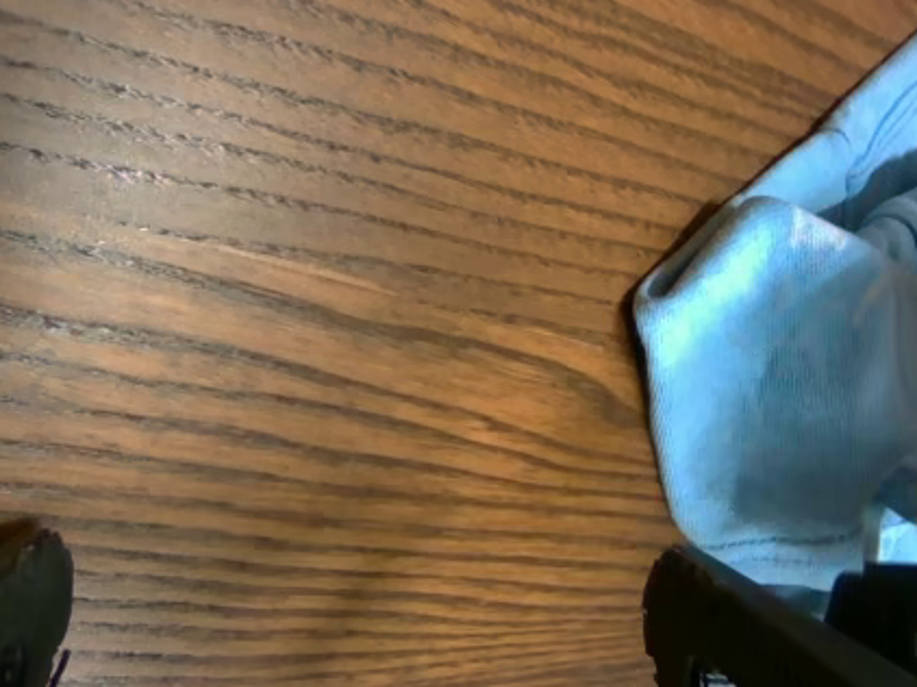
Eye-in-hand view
the blue cloth at (809, 335) range from camera: 0.160 m
the blue cloth at (809, 335) left-right relation to gripper: right
